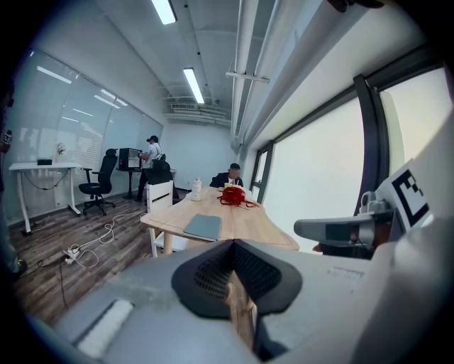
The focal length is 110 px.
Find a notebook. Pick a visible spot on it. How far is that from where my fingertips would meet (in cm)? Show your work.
Where the fingertips would meet: pixel (236, 233), depth ≈ 11.0 cm
Notebook: pixel (203, 226), depth ≈ 47.4 cm
Ahead = object depth − fingertip depth = 47.4 − 11.0 = 36.4 cm
Right of the fingertips ≈ -13.1 cm
Down from the fingertips ≈ 14.4 cm
Straight-line distance = √(ahead² + right² + down²) = √(36.4² + (-13.1)² + 14.4²) = 41.3 cm
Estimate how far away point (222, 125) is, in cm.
359.6
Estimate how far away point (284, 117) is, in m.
1.015
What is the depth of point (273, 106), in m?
1.142
